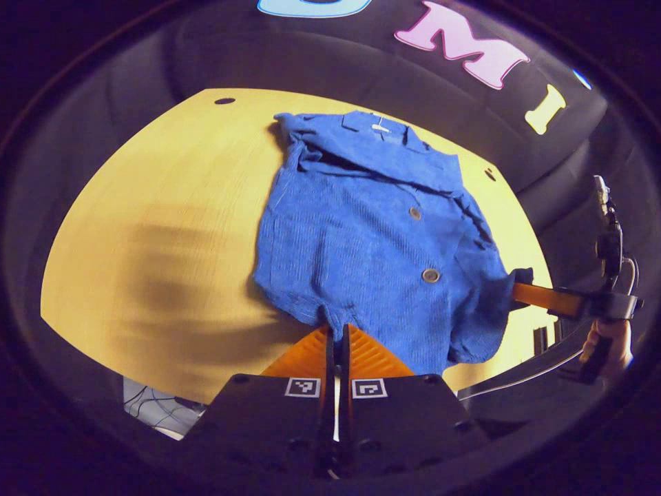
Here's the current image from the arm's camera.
depth of the blue corduroy button-front garment near <370, 241>
I need it in inches.
Answer:
10.4
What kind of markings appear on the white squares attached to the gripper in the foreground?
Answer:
The white squares bear black, blocky marker patterns.
Please report the distance between the lens and the spot at <483, 149>. I need it in inches.
Answer:
23.5
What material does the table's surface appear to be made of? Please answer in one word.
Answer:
Wood
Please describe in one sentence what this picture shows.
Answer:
A blue button-front garment lies on a pale yellow table while a gripper with orange fingers holds its lower edge and another gripper, held by a hand, is positioned at the right.
In this picture, how far from the camera is the pale yellow wooden tabletop near <171, 207>, in inches?
Answer:
8.9
What's the z-distance of the spot at <222, 188> from the camera, in inches?
Answer:
10.3
